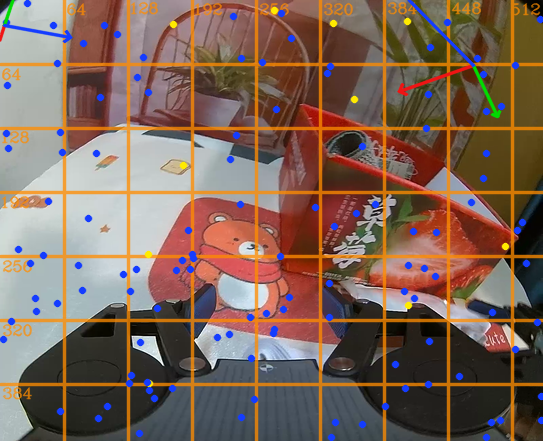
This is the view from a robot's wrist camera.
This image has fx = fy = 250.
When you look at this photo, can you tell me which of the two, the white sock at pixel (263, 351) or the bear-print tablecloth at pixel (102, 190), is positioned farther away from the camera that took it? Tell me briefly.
The bear-print tablecloth is farther.
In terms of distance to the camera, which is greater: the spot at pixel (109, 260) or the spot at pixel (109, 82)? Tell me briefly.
My answer is the spot at pixel (109, 82).
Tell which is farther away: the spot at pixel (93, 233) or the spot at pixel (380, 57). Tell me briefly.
The spot at pixel (380, 57) sits farther back.
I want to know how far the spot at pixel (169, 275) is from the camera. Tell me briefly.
Close to 212 mm.
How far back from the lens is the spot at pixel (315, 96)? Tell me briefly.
Somewhere near 549 mm.
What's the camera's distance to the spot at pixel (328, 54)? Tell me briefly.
About 480 mm.
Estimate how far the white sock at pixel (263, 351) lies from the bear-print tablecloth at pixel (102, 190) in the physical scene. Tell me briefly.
Best guess: 270 mm.
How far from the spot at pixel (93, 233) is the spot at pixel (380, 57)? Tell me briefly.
That's roughly 663 mm.
